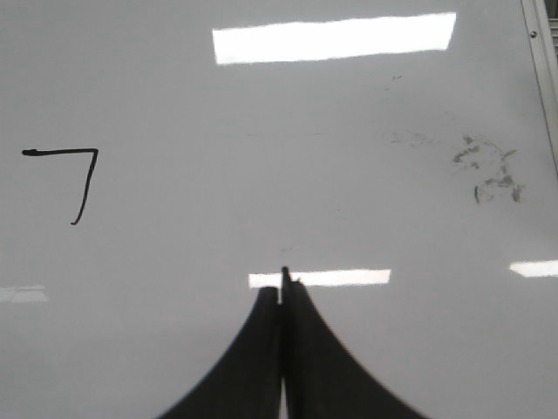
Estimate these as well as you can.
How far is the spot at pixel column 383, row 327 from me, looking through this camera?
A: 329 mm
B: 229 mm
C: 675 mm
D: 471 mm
A: 329 mm
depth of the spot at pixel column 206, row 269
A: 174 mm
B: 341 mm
B: 341 mm
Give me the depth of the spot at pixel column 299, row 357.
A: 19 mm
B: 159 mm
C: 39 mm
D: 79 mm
D: 79 mm
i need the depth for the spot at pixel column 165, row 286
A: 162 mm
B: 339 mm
B: 339 mm
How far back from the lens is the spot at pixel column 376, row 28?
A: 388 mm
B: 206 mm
A: 388 mm
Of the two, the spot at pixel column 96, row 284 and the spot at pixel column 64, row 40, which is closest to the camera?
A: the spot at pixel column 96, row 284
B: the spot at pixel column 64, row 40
A: the spot at pixel column 96, row 284
